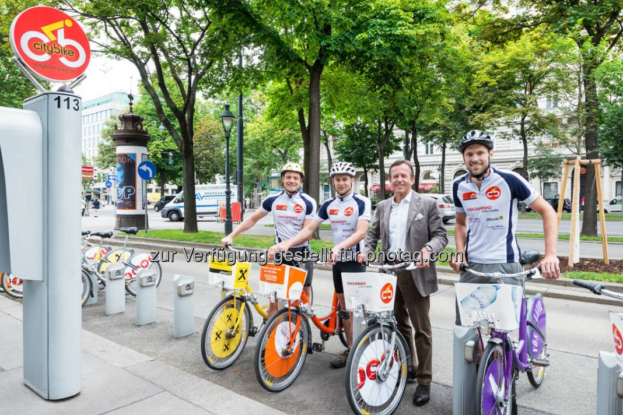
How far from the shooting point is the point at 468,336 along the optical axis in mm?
3023

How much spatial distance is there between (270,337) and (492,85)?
899 inches

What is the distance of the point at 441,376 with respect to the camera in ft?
13.9

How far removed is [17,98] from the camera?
34050 millimetres

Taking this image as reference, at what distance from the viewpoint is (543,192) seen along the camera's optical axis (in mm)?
46494

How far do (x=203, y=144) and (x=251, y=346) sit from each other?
4589 cm

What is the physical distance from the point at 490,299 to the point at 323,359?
2.43 m

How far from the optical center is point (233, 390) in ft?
12.6

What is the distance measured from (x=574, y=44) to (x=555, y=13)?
329 centimetres

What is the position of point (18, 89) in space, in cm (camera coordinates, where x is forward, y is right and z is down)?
(3408, -2258, -909)

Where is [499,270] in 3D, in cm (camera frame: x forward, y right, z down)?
(332, 142, 48)

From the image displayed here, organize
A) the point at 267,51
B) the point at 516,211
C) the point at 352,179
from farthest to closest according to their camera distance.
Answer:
the point at 267,51 > the point at 352,179 > the point at 516,211

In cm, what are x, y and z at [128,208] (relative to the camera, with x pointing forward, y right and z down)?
(1983, -822, 5)

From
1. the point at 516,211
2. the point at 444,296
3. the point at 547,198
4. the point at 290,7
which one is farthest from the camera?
the point at 547,198

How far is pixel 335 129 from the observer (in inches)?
1327

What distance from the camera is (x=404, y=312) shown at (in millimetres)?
3904

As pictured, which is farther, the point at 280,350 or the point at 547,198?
the point at 547,198

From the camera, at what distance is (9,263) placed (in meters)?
3.69

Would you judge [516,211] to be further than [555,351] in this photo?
No

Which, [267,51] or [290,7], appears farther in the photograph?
[267,51]

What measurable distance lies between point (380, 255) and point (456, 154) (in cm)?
4804

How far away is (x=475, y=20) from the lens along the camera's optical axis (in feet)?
54.3

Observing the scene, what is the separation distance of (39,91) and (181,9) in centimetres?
1231
